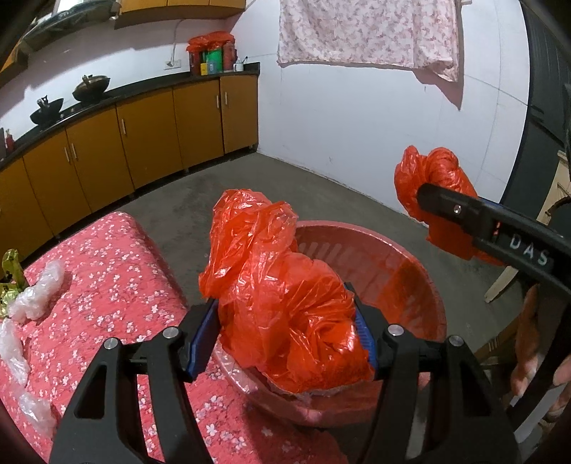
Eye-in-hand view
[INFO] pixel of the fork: Fork not found.
